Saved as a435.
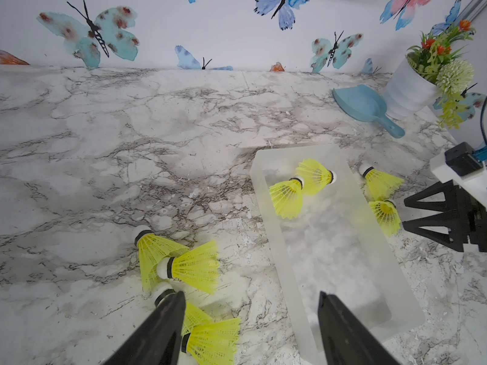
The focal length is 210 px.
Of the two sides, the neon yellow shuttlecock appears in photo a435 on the right.
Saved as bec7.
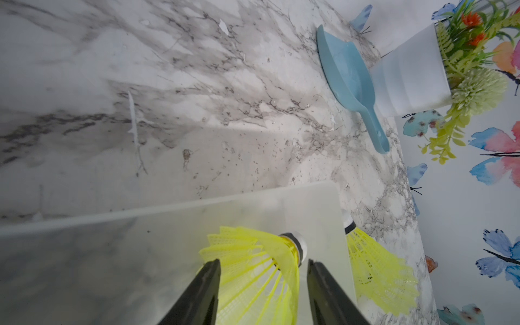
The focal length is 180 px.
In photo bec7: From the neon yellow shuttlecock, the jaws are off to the left as seen in the photo.
